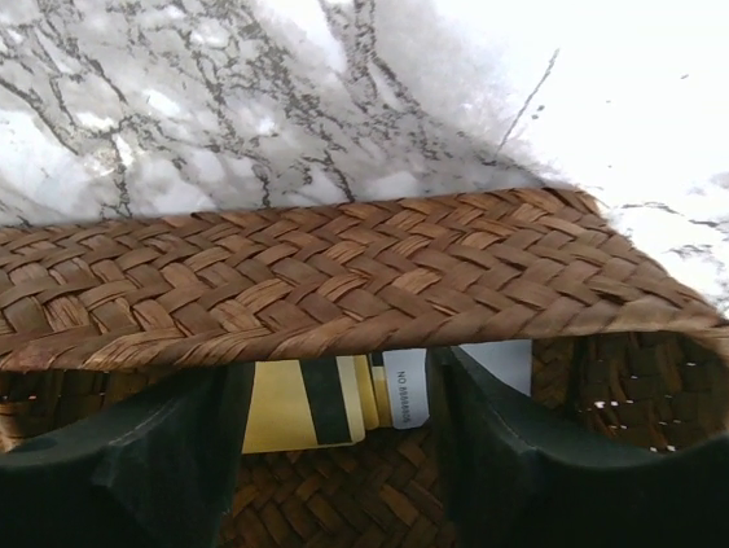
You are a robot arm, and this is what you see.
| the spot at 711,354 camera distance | 10.6 cm |
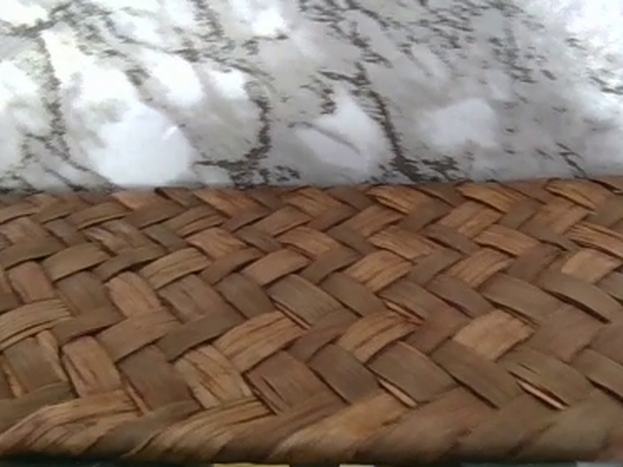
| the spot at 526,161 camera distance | 13.9 cm |
